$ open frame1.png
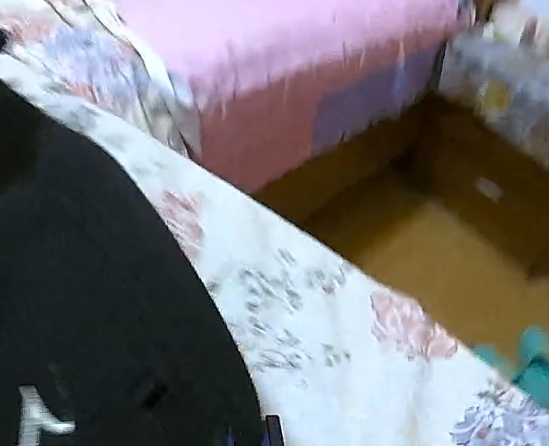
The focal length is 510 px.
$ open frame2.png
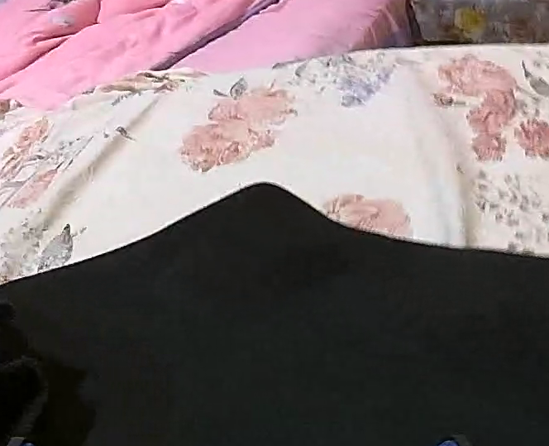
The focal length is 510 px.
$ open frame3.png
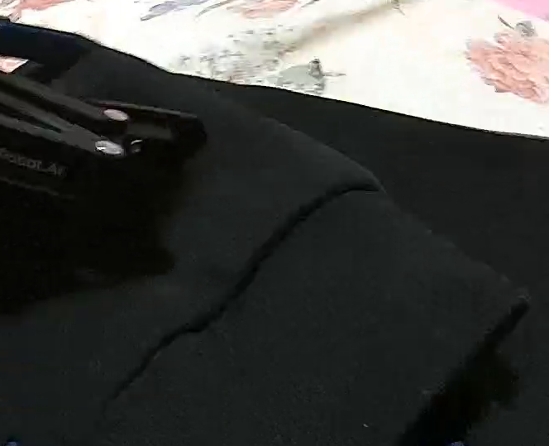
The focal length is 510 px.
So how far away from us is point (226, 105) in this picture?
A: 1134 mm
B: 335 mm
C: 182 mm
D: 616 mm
C: 182 mm
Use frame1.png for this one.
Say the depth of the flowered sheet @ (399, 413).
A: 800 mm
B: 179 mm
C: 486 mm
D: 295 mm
B: 179 mm
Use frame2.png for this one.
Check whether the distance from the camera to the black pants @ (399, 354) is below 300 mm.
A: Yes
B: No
A: Yes
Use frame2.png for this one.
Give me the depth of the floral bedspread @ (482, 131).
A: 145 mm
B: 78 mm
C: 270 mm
C: 270 mm
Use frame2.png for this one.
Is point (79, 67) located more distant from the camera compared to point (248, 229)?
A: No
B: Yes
B: Yes
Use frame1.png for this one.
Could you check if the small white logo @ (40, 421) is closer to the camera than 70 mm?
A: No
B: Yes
A: No
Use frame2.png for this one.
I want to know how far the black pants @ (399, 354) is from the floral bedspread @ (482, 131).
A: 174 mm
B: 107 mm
A: 174 mm
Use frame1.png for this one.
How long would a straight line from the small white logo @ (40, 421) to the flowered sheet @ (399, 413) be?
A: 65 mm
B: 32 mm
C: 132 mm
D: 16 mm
C: 132 mm
